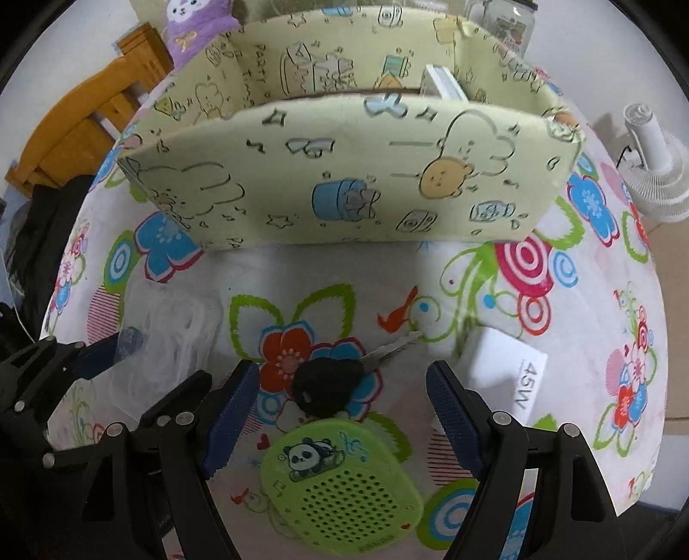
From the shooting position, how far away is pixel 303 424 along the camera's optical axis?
0.13 m

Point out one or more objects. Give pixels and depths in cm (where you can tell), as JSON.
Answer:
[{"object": "pale yellow cartoon-print storage box", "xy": [344, 176], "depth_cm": 9.2}, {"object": "white fan", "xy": [654, 168]}, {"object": "black-headed key", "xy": [331, 385], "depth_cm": 13.3}]

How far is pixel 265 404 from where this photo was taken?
5.31 inches

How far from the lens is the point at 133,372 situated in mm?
126

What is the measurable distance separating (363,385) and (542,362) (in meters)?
0.10

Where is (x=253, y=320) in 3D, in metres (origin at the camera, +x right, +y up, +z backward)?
(-0.052, -0.015, -0.148)

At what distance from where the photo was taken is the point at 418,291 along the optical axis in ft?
0.48

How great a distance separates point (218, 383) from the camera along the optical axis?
13.9 centimetres

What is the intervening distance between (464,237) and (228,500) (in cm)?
21.4

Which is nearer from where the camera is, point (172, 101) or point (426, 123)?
point (426, 123)

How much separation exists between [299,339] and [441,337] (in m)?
0.08

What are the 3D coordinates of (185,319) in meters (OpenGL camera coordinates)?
(-0.092, -0.015, -0.136)

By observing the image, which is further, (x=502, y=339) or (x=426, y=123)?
(x=502, y=339)

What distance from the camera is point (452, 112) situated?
0.200 feet

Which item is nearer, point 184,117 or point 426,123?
point 426,123

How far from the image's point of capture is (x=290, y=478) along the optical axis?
11.4cm

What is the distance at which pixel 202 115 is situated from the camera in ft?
0.37

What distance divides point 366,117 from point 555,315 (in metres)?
0.17
